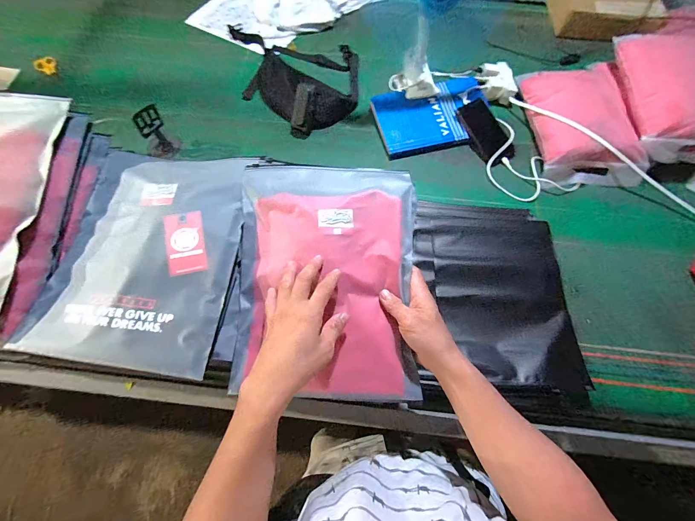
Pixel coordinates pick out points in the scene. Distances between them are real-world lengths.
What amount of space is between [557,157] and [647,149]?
19.8cm

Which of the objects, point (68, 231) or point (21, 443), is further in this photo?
point (21, 443)

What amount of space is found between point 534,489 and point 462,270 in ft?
1.264

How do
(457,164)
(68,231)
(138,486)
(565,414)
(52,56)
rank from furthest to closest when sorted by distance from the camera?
1. (138,486)
2. (52,56)
3. (457,164)
4. (565,414)
5. (68,231)

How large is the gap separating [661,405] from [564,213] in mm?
410

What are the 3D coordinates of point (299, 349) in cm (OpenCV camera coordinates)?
(-5.1, 9.4, 32.3)

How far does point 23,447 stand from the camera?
131.7 cm

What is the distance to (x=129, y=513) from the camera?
1259 millimetres

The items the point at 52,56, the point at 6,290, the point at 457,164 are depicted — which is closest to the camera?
the point at 6,290

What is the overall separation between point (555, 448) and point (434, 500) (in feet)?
0.503

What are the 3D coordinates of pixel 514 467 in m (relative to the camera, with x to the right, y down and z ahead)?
(0.186, 0.231, 0.338)

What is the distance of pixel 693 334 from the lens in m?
0.593

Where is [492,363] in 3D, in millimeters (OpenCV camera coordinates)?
(263, 187, 550)

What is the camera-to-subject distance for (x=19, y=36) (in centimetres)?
87.1

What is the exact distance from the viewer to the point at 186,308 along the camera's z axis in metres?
0.394

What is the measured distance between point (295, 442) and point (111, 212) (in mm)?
963

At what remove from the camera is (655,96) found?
2.245 feet

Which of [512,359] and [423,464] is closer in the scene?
[423,464]

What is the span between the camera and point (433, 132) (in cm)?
74.1

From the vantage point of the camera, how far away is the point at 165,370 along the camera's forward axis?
370 mm

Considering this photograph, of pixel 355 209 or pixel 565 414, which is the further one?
pixel 565 414

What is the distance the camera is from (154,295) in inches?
15.45

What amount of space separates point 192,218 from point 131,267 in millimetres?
100
